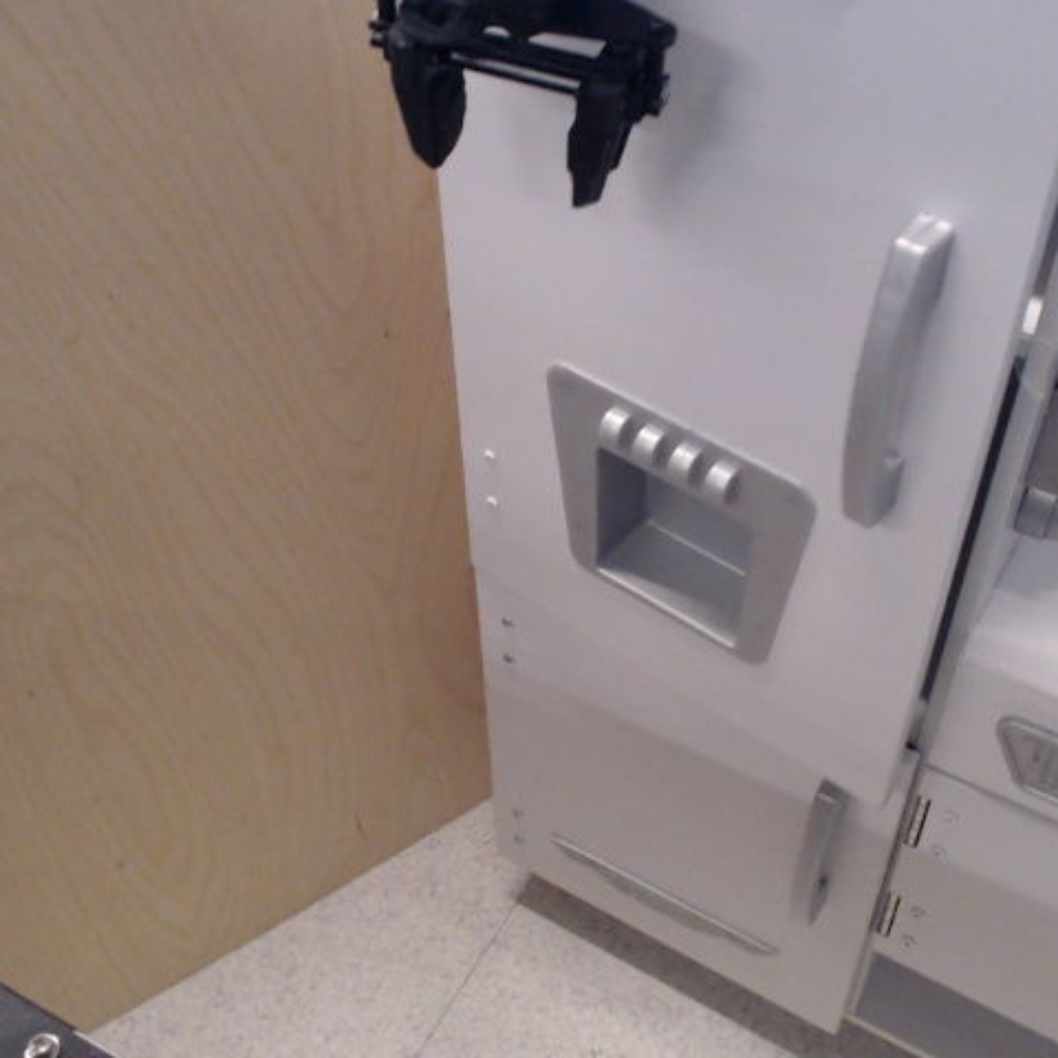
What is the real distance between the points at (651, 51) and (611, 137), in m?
0.030
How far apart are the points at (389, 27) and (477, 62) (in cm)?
3.2
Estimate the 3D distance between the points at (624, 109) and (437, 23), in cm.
7.1
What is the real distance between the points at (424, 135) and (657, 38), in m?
0.093
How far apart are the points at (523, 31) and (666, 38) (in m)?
0.045
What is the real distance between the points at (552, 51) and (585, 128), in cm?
2.8
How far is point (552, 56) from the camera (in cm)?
43.8
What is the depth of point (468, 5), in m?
0.420
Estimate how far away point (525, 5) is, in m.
0.413
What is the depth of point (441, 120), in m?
0.468
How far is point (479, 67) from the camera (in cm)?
44.4
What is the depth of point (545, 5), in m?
0.412
